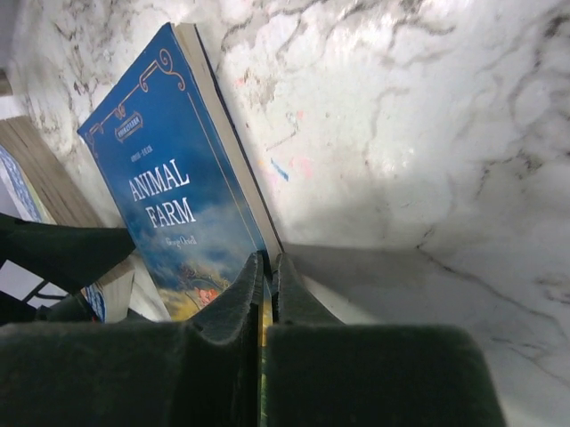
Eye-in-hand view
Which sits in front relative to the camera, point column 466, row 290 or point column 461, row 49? point column 461, row 49
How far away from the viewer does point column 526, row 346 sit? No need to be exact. 4 inches
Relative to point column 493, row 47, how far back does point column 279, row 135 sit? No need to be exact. 2 inches
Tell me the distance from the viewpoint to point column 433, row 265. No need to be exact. 4 inches
